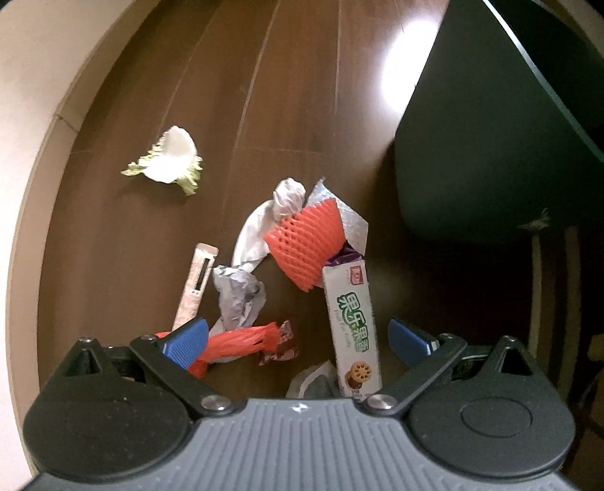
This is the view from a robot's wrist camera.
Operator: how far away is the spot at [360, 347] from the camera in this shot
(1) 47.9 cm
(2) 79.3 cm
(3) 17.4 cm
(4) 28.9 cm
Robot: (4)
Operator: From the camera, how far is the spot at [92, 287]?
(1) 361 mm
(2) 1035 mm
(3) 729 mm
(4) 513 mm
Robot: (1)
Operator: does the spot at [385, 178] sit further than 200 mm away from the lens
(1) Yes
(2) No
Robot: (1)
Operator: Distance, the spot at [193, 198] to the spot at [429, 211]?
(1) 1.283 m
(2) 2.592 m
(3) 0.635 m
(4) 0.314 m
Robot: (4)
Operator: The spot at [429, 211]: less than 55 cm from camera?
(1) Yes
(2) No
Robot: (1)
